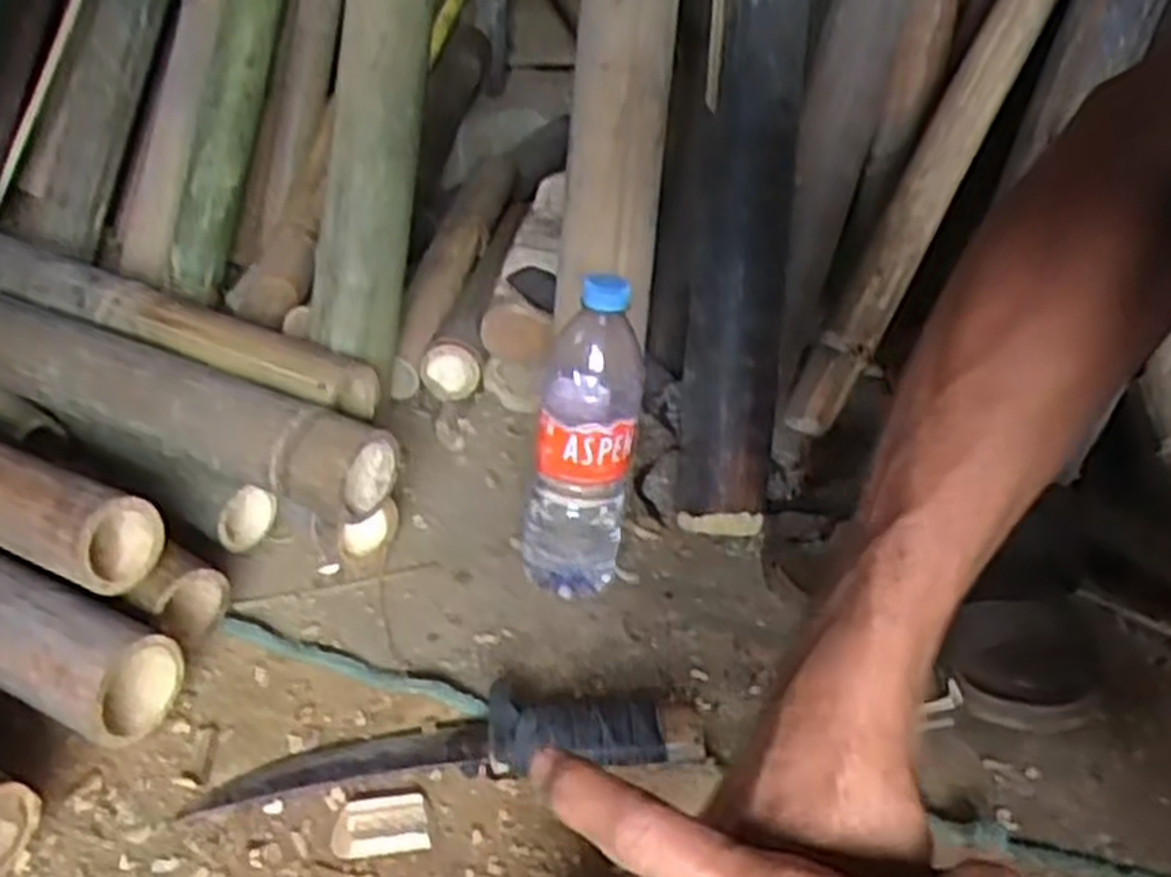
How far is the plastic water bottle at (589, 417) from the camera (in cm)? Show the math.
Endpoints: (610, 273), (561, 597)
Physical size ≈ 22.8 cm
Apparent size = √((610 − 561)² + (597 − 273)²) = 328 px
Focal length ≈ 1060 px
Distance from the camera = focal length × physical size / apparent size = 1060 × 22.8 / 328 = 73.7 cm
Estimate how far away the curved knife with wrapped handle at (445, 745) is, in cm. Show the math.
Endpoints: (183, 809), (706, 755)
Physical size ≈ 31.1 cm
Apparent size = √((706 − 183)² + (809 − 755)²) = 526 px
Distance from the camera = focal length × physical size / apparent size = 1060 × 31.1 / 526 = 62.7 cm
